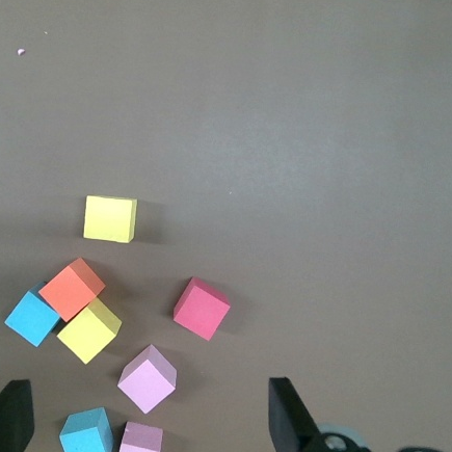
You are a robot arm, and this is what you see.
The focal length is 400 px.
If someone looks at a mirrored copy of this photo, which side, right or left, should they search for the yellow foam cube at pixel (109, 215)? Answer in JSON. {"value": "right"}
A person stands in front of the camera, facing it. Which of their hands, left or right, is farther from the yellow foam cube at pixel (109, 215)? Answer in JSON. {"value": "left"}
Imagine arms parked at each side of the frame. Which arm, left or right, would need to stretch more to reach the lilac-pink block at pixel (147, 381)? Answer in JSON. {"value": "right"}
